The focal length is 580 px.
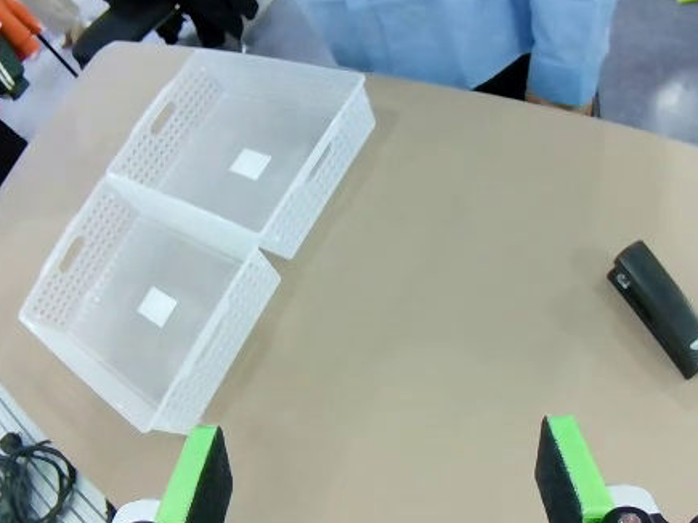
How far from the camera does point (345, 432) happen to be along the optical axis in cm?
51.4

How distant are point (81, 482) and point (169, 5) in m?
1.902

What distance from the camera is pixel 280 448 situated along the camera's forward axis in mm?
530

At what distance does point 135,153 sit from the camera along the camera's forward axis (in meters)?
0.723

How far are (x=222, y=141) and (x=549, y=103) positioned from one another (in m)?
0.416

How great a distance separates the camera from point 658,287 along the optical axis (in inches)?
16.45

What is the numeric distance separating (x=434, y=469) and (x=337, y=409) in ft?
0.352

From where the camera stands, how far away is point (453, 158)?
23.73 inches

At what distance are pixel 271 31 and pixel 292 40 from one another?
16.2 centimetres

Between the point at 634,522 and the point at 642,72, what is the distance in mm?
1856

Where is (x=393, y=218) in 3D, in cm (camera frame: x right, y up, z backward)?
(4.6, 4.4, -59.8)

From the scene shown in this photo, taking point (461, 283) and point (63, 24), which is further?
point (63, 24)

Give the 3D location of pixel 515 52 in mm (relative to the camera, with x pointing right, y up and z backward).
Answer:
(205, 260, -671)

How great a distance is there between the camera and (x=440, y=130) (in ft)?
2.048

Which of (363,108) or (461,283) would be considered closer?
(461,283)

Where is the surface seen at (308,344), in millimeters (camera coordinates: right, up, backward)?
(-40, -81, -569)

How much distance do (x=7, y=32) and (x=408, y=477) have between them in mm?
1960

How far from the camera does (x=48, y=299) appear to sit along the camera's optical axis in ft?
2.217

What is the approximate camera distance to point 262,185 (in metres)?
0.687

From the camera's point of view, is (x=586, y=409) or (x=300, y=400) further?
(x=300, y=400)

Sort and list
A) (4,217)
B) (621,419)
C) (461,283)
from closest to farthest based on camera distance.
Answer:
(621,419)
(461,283)
(4,217)

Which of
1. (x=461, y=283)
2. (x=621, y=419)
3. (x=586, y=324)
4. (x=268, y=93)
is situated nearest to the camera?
(x=621, y=419)

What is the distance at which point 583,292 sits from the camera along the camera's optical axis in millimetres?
487
